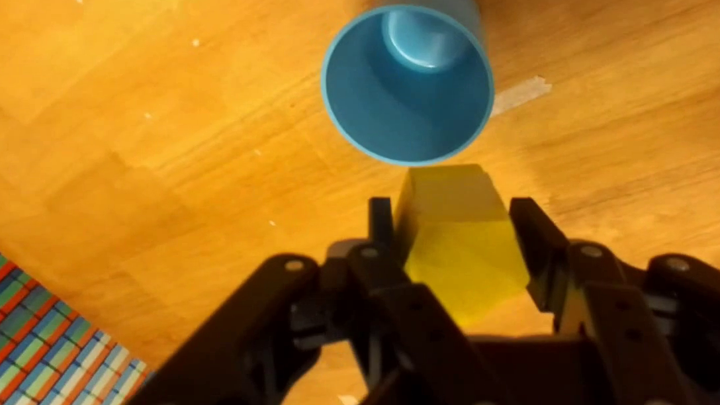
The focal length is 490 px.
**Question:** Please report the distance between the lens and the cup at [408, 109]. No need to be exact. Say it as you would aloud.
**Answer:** Twenty-six centimetres.

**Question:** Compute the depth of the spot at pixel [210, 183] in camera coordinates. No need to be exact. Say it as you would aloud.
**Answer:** Forty centimetres.

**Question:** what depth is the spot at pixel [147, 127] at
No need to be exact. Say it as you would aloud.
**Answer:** Thirty-seven centimetres.

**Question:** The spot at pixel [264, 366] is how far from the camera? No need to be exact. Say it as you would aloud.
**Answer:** Ten centimetres.

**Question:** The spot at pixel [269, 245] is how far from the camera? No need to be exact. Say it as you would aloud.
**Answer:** Forty-three centimetres.

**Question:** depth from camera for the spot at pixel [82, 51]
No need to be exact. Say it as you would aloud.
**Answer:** Thirty-four centimetres.

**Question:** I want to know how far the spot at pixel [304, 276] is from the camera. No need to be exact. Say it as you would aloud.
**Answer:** Eleven centimetres.

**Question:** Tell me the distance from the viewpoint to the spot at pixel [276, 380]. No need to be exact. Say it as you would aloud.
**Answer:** Ten centimetres.

